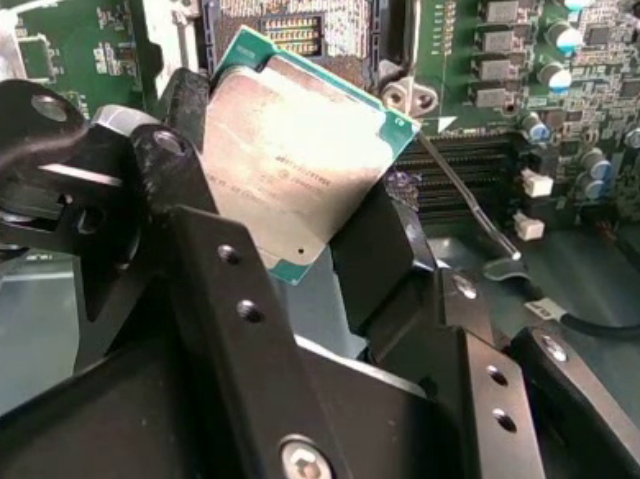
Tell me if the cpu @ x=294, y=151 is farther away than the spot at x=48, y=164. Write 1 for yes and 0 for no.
1
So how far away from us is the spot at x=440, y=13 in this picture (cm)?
21.9 centimetres.
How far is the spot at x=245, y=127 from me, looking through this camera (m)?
0.136 metres.
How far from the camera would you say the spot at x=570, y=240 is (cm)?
27.9 centimetres.
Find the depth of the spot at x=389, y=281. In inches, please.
5.2 inches.
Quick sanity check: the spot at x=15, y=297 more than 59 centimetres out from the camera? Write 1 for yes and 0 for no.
0
